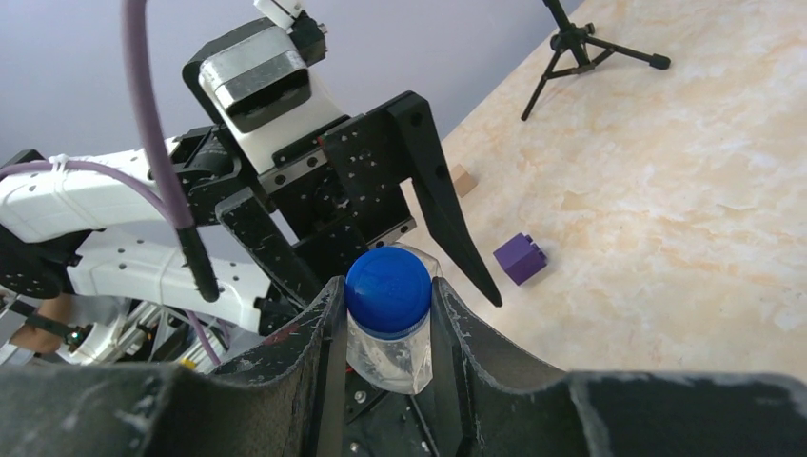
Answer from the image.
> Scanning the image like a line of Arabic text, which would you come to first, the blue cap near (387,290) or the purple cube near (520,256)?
the purple cube
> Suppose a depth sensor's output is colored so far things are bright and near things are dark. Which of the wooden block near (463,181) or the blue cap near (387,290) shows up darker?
the blue cap
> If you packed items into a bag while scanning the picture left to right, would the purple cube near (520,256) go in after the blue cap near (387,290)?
yes
